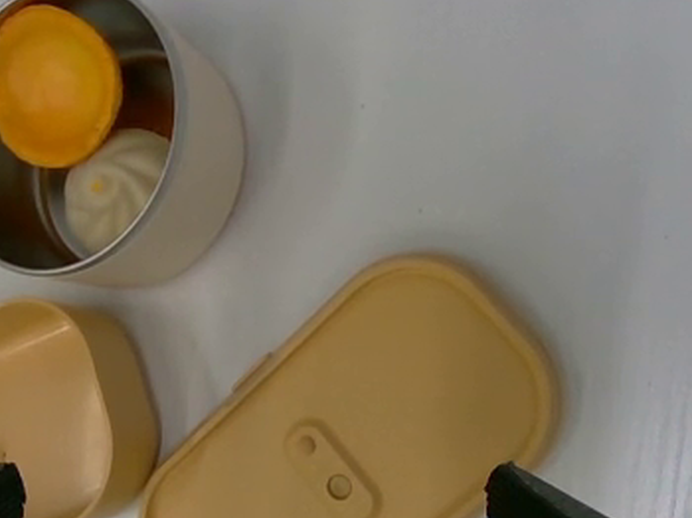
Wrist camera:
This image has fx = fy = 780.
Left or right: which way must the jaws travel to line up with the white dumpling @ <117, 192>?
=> Pretty sure it's left.
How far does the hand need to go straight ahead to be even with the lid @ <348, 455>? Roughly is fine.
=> About 91 mm along the axis.
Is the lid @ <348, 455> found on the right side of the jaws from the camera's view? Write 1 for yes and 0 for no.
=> 1
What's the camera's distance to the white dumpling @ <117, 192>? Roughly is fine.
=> Approximately 310 mm.
